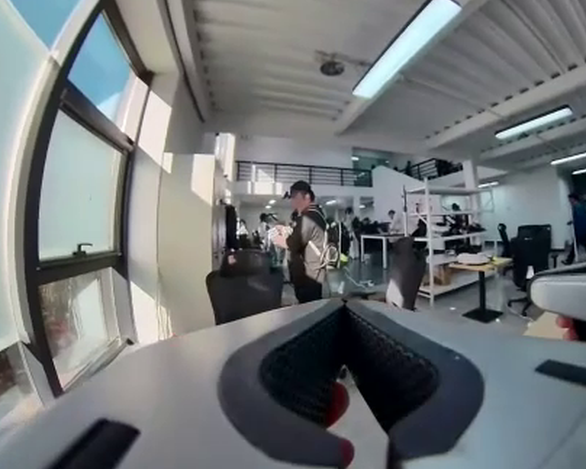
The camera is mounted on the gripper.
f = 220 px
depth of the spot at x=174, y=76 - 1.54m
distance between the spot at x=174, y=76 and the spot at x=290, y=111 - 1.60m
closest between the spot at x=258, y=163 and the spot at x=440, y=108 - the spot at x=440, y=108
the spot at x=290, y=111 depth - 2.72m
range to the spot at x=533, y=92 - 1.31m
